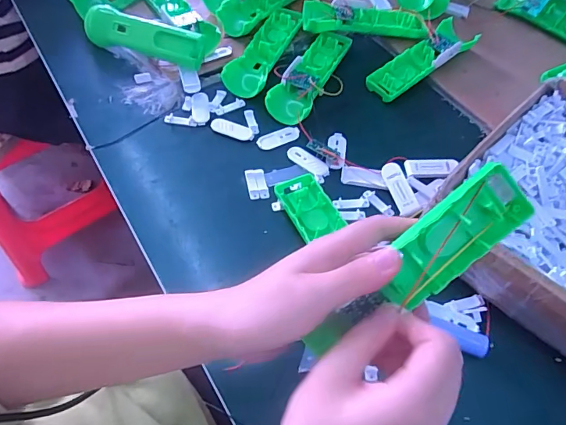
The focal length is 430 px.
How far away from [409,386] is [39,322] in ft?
0.791

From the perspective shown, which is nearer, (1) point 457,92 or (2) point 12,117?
(1) point 457,92

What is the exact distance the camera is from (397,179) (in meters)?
0.442

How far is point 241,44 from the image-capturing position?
567 millimetres

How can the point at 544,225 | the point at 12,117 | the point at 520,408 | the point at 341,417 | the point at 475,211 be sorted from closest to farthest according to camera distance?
the point at 341,417, the point at 475,211, the point at 520,408, the point at 544,225, the point at 12,117

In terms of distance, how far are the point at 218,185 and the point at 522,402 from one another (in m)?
0.333

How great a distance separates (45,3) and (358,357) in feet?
2.095

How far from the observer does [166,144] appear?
48.4 centimetres

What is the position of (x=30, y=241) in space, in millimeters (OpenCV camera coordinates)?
(-632, 73, 1087)

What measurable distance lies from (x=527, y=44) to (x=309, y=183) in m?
0.418

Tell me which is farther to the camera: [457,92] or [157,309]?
[457,92]

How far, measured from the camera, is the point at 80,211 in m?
1.112

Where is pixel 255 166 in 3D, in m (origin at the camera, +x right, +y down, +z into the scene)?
(-0.029, -0.049, 0.461)

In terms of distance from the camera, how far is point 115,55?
0.558 m

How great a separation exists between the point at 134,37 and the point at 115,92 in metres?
0.074

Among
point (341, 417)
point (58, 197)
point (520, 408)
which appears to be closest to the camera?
point (341, 417)

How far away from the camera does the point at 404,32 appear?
58.0cm

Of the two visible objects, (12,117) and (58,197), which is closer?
(12,117)

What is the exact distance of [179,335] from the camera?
257 mm

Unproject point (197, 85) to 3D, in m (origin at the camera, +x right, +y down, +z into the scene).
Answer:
(-0.101, -0.149, 0.511)

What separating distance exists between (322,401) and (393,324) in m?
0.058

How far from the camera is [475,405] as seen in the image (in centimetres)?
34.1

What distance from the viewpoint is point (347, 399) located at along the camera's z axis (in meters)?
0.215
